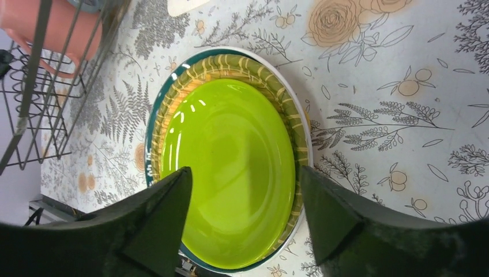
Suppose the right side of the image were blacked out. Would the pink ceramic mug be hidden?
no
Suppose a half-photo thumbnail must exclude the pink ceramic mug. Which half, left or right, should it show?
right
